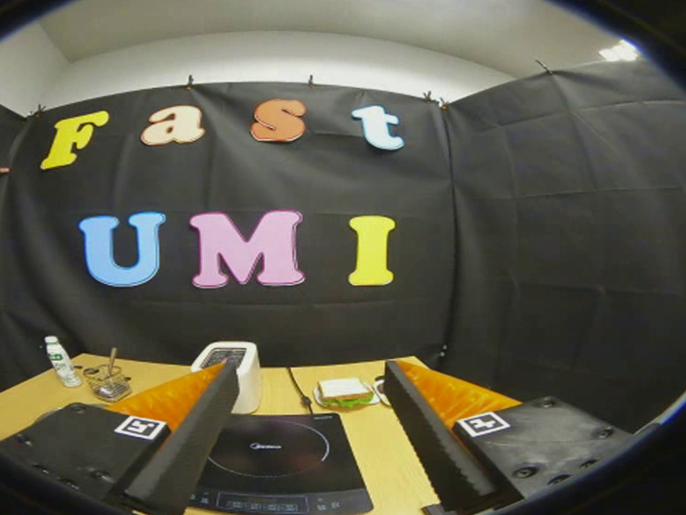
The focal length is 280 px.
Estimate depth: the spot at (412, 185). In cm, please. roughly 97.0 cm
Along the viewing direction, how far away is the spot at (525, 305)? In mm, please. roughly 756 mm
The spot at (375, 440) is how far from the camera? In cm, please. roughly 41.4 cm
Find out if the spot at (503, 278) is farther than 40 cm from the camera yes
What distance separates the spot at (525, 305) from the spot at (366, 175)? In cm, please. roughly 73.7 cm
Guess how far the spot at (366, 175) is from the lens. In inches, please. roughly 36.6 in
